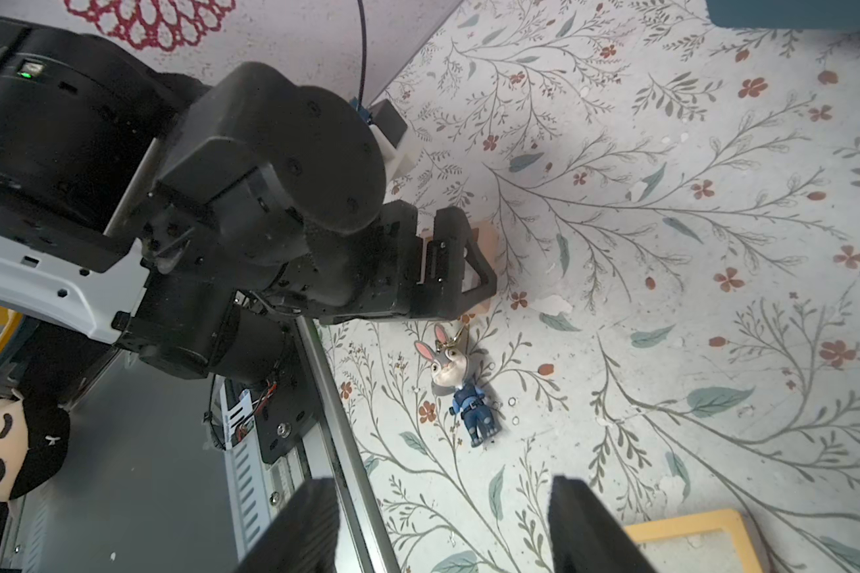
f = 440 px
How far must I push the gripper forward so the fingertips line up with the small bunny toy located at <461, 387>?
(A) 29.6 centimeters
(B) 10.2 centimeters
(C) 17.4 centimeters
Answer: (C)
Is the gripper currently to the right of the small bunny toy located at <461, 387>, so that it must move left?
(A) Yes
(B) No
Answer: (B)
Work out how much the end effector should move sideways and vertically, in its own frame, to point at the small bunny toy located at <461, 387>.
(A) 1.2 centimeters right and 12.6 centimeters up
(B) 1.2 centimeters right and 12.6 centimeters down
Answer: (B)
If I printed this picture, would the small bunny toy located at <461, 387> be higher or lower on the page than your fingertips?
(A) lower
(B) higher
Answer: (B)
